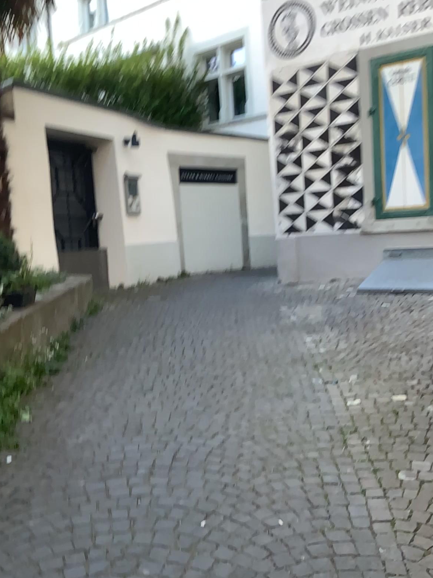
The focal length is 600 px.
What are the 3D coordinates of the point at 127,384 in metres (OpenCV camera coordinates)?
(-0.58, 0.62, 3.89)

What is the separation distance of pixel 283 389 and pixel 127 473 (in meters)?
1.40

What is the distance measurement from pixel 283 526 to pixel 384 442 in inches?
34.9

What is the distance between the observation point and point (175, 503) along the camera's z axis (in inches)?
94.4

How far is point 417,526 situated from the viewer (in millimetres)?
2192

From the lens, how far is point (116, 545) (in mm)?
2131

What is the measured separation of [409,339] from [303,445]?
6.69 ft

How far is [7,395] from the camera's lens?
10.8 ft

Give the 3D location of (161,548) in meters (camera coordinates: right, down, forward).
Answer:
(-0.19, 0.92, 2.11)

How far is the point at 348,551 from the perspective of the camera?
6.78ft

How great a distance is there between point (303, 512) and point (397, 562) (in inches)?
17.0

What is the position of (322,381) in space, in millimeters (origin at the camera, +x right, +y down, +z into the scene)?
(699, 606, 3908)

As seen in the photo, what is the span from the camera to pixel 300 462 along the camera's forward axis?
9.01 feet

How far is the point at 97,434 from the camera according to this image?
3.07 metres

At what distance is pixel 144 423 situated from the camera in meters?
3.21

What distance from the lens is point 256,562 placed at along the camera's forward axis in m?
2.02
